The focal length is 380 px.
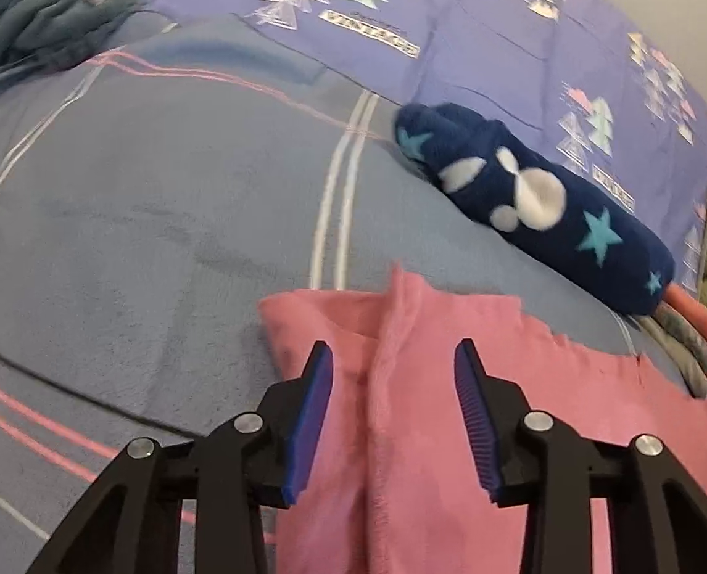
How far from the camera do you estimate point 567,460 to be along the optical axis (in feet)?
0.202

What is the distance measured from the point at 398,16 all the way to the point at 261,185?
532mm

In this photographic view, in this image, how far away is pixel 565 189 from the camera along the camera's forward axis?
1.064 feet

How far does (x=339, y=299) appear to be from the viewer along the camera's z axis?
0.596ft

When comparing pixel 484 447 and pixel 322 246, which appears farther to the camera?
pixel 322 246

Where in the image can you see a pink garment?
(450,409)

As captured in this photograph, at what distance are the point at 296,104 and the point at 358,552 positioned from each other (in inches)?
14.02

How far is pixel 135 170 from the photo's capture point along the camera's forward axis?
0.743ft

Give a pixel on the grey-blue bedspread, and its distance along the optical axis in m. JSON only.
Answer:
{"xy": [123, 200], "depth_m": 0.211}

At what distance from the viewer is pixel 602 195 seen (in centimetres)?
33.3

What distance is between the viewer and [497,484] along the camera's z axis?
65 mm

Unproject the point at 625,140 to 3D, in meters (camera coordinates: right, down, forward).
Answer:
(0.645, -0.343, 0.686)

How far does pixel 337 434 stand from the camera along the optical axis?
13.8cm

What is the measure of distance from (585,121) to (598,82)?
0.158 meters

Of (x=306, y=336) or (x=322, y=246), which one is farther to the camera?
(x=322, y=246)

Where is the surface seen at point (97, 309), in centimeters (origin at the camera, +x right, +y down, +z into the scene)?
(-13.5, 1.4, 16.7)

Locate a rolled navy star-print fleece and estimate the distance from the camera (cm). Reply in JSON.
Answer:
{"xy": [537, 212], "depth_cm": 32.5}

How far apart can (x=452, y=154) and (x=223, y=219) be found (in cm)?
21.4

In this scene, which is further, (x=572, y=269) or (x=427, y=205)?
(x=572, y=269)

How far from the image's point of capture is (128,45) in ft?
1.023
